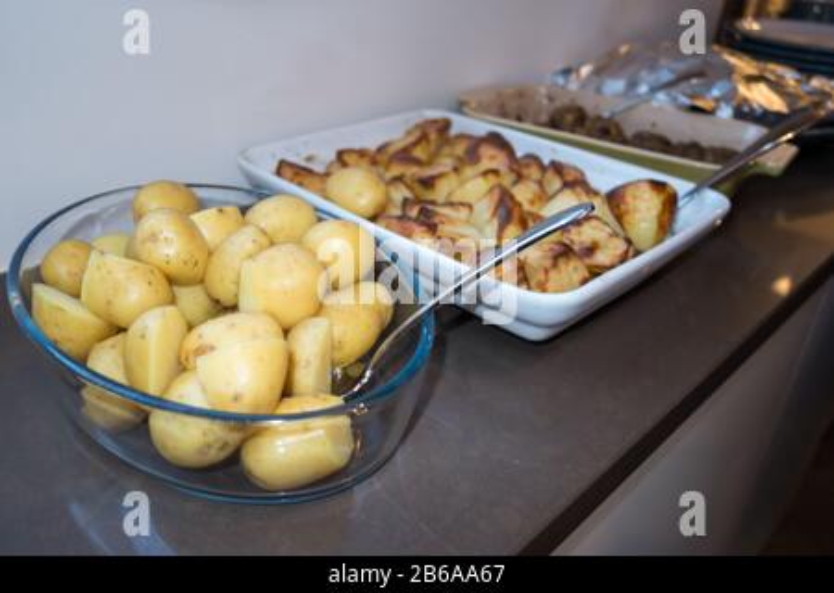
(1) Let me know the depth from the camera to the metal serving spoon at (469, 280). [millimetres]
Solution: 643 millimetres
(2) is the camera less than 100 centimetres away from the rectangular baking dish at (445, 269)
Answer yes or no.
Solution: Yes
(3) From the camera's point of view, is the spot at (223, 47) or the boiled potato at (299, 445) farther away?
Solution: The spot at (223, 47)
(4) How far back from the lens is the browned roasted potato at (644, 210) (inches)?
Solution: 31.0 inches
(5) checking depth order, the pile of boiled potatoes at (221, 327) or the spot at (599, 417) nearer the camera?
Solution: The pile of boiled potatoes at (221, 327)
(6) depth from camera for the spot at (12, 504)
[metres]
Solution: 0.565 metres
